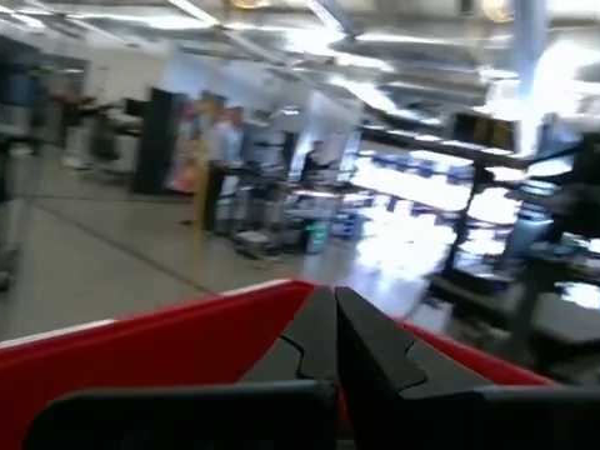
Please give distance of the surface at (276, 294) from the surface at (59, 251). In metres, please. 3.207 metres
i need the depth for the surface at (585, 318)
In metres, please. 1.161 metres from the camera.
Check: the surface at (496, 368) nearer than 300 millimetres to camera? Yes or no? no
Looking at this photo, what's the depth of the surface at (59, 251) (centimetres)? It's roughly 320.2 centimetres from the lens.
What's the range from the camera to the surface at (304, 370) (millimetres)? Roughly 62 millimetres.
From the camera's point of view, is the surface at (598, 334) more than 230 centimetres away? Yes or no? no
